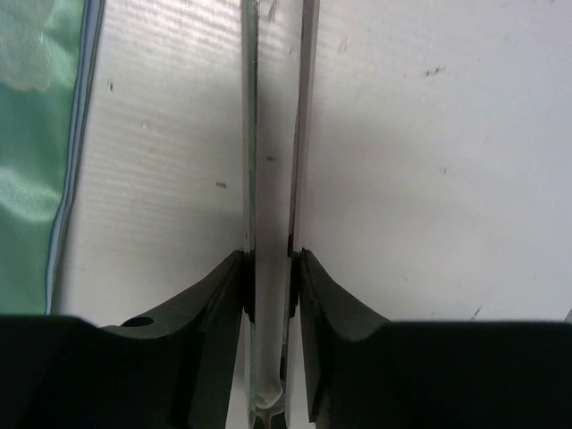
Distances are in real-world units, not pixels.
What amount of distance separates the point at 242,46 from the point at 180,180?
0.177 ft

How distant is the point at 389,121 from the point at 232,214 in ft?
0.237

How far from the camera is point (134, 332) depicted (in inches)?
2.54

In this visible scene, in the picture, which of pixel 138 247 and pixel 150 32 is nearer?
pixel 150 32

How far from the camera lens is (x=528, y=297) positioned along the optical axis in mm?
178

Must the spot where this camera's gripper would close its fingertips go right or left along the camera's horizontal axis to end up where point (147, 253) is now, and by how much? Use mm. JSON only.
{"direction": "left", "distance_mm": 51}

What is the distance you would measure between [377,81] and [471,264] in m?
0.098

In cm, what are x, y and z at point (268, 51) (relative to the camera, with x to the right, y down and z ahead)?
(-0.6, -5.9, 12.3)

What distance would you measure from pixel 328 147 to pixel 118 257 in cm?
9.6

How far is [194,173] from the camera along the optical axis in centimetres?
13.4

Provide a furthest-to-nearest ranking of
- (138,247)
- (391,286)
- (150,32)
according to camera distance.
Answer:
(391,286), (138,247), (150,32)

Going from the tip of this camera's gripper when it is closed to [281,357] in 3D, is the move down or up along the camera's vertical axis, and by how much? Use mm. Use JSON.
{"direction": "down", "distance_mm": 52}

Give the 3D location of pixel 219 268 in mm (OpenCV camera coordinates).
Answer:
(-23, 16, 119)

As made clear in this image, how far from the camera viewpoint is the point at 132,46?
11.6cm

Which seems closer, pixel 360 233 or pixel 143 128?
pixel 143 128

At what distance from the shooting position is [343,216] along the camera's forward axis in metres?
0.149

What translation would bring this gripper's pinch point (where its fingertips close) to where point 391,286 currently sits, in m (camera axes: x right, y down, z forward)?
(0.056, 0.015, 0.015)

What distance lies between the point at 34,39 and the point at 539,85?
7.24 inches

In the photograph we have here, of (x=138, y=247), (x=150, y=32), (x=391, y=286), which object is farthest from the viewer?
(x=391, y=286)

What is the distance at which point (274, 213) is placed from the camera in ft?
0.473

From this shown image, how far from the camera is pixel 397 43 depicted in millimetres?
127

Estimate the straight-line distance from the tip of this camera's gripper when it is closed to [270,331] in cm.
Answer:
4.2

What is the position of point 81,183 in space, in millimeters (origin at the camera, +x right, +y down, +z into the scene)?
(-76, -13, 129)

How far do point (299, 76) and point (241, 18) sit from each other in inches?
1.08

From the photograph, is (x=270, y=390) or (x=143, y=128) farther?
(x=270, y=390)

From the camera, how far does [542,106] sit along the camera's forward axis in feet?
0.468

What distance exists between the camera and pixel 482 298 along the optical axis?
6.86 inches
